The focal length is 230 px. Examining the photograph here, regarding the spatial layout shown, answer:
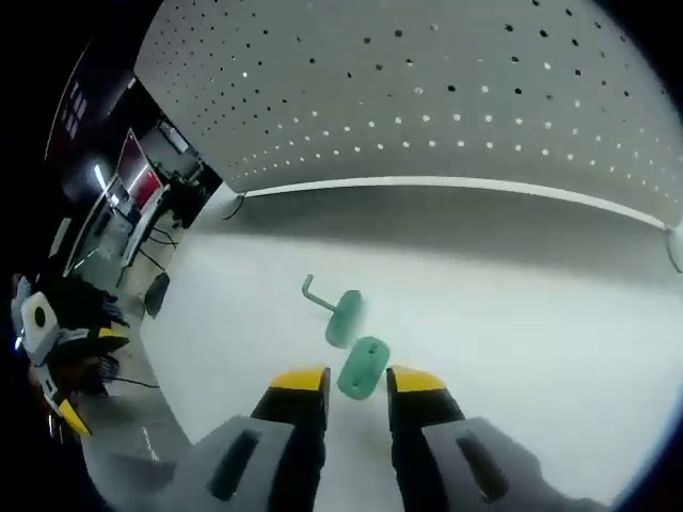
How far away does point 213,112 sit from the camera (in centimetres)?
20.3

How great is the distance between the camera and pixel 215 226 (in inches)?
14.93

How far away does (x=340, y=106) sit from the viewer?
167mm

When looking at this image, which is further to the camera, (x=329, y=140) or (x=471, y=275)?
(x=329, y=140)

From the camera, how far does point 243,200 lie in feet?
1.239

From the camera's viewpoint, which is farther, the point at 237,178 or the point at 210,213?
the point at 210,213

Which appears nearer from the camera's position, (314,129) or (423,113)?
(423,113)

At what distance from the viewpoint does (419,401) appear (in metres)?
0.078

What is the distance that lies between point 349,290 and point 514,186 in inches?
7.38

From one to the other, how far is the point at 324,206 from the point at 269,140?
11.1 centimetres

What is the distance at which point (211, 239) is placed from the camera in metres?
0.356

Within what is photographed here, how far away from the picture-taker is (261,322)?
20.4 cm

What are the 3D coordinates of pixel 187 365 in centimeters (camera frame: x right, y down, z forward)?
(-22.4, 13.8, 21.6)

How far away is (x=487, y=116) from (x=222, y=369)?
33.9 cm

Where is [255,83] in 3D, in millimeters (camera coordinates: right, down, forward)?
(-101, -181, 159)

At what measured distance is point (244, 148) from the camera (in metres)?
0.258

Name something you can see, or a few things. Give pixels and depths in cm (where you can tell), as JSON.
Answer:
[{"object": "white table", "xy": [555, 320]}, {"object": "white pegboard", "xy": [427, 96], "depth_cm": 13.3}]

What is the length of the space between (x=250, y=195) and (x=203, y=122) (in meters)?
0.172
